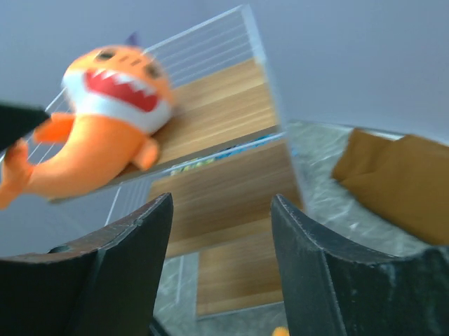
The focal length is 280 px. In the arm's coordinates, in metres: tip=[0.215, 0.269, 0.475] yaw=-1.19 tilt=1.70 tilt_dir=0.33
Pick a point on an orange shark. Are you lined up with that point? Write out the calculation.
Orange shark: pixel (117, 90)
Going straight down, the gripper lands at: (306, 327)
Gap right in the picture ≈ -0.116 m
Gap up in the picture ≈ 0.171 m
Picture right, in the arm's axes = (cos(yaw), sin(yaw)) = (cos(-1.19), sin(-1.19)) = (0.372, -0.928)
Picture up, in the arm's axes = (-sin(yaw), cos(yaw)) = (0.928, 0.372)
Move = gap right × picture right + gap up × picture up = -0.116 × (0.372, -0.928) + 0.171 × (0.928, 0.372) = (0.116, 0.171) m
Target = tip + move = (0.215, 0.269) + (0.116, 0.171) = (0.331, 0.440) m
Distance to move = √(0.116² + 0.171²) = 0.207 m
Lined up (within 0.02 m)? 0.207 ≥ 0.02, so no
